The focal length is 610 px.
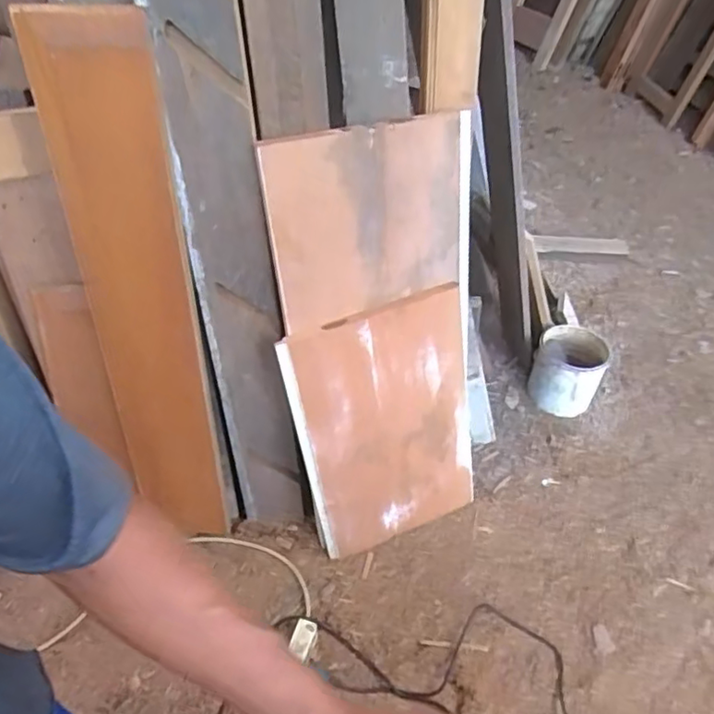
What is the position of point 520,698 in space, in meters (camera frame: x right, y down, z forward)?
(0.314, 0.654, 1.170)

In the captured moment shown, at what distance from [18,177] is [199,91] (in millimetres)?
421

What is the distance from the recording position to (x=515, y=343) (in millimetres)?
1744

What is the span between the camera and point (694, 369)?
1756mm

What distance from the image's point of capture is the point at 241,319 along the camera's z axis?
1.071 meters

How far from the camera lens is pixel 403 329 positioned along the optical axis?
1.118 meters

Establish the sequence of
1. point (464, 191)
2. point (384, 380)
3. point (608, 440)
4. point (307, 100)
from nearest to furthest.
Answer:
point (307, 100)
point (464, 191)
point (384, 380)
point (608, 440)

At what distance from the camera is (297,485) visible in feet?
4.436

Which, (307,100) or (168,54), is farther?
(307,100)

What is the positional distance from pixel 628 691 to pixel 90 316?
1236mm

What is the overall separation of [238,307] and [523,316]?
2.827ft

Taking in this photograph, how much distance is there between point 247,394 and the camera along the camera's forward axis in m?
1.172

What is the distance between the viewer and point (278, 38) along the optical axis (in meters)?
0.829

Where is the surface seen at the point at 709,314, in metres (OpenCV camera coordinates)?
(1.126, -0.137, 1.949)

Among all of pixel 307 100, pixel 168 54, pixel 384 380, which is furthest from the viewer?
pixel 384 380

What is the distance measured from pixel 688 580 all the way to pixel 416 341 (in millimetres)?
805

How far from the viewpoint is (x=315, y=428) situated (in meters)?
1.146

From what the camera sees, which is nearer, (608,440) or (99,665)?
(99,665)

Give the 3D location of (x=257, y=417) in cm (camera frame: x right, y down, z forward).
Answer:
(-19.6, 11.9, 120.8)

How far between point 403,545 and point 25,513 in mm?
1100

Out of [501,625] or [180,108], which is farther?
[501,625]

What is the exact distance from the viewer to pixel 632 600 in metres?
1.288

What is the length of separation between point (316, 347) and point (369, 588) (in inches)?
22.29
